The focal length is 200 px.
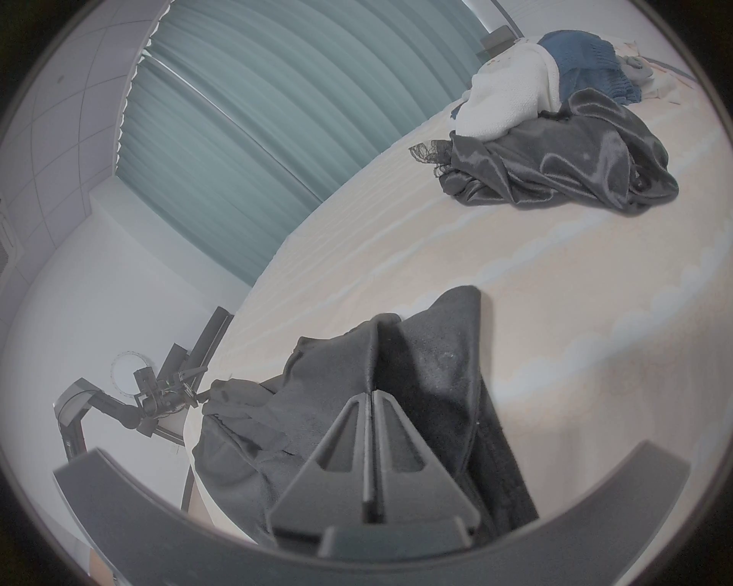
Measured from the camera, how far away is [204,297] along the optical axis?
1.904 meters

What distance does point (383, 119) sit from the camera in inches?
40.00

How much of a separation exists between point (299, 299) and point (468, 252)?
1.029 ft

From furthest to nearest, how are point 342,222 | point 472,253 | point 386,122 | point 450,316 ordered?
point 386,122, point 342,222, point 472,253, point 450,316

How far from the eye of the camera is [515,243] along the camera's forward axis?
12.4 centimetres

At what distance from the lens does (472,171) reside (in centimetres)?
16.2

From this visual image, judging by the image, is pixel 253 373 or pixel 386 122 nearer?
pixel 253 373

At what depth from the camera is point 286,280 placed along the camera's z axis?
560 mm

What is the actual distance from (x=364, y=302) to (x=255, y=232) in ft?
6.521

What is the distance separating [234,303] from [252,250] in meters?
0.753

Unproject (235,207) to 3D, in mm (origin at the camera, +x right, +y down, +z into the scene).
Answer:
(-1224, -809, 1560)

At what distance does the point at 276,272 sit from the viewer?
0.781 m

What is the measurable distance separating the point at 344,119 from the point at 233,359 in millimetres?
1460

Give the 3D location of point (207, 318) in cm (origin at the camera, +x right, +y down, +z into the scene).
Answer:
(-186.3, 29.6, 193.7)

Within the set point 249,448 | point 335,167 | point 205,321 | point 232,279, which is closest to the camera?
point 249,448

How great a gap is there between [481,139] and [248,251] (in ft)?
7.567

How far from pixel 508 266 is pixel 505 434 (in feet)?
0.346

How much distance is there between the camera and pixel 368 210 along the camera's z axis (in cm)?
40.8

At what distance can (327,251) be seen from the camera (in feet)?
1.418

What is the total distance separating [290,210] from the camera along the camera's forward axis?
157.3 cm

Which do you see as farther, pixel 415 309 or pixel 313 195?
pixel 313 195

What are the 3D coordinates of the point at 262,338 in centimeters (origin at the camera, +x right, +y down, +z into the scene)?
(-23.4, 10.2, 40.9)

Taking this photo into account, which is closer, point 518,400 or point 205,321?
point 518,400
